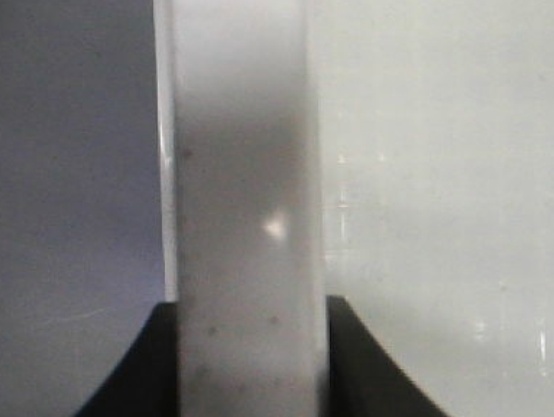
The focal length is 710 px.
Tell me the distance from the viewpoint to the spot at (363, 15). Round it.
approximately 29 cm
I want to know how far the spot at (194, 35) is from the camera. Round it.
approximately 9 cm
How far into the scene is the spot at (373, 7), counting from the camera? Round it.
approximately 29 cm
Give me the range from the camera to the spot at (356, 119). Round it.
approximately 30 cm
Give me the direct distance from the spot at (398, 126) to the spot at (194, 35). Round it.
approximately 22 cm
